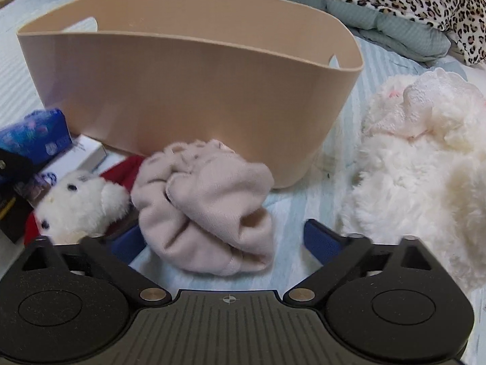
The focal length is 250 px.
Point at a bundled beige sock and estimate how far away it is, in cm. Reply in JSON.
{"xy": [197, 196], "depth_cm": 11.2}
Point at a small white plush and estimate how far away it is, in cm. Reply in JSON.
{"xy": [83, 204], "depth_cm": 12.9}
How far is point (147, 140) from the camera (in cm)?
18.2
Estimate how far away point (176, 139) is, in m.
0.174
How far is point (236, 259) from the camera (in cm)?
13.6
